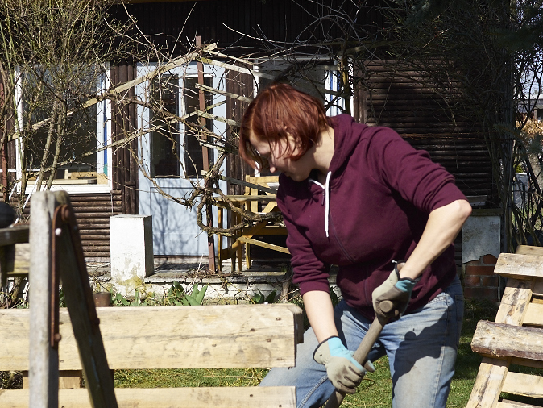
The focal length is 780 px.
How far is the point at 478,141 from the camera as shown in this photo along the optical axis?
821cm

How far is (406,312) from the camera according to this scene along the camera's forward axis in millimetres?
2545

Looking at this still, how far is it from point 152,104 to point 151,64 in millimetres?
2656

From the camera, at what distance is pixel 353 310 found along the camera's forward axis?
2705mm

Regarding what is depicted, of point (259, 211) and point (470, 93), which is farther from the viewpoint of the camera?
point (259, 211)

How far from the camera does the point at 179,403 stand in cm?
260

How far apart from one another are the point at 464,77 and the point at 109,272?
4259 mm

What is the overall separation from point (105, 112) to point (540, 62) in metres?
4.66

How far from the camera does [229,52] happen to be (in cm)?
895

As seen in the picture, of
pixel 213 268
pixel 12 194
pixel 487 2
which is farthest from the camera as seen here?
pixel 213 268

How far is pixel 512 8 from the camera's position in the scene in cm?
588

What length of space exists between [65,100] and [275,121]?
422 cm

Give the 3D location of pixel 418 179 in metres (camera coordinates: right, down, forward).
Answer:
(0.44, -0.07, 2.34)

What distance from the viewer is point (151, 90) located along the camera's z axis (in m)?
6.80

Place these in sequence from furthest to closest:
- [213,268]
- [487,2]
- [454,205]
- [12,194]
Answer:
[213,268] > [12,194] > [487,2] > [454,205]

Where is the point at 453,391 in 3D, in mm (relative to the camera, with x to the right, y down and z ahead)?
(1173, 1204, 4930)

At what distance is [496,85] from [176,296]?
134 inches

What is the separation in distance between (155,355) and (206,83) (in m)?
6.72

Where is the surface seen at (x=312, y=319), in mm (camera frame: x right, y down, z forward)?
(139, 388, 2609)

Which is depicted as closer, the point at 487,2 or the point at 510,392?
the point at 510,392

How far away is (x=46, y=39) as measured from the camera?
6.46m

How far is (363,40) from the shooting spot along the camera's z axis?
23.3ft

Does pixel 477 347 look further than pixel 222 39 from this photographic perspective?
No
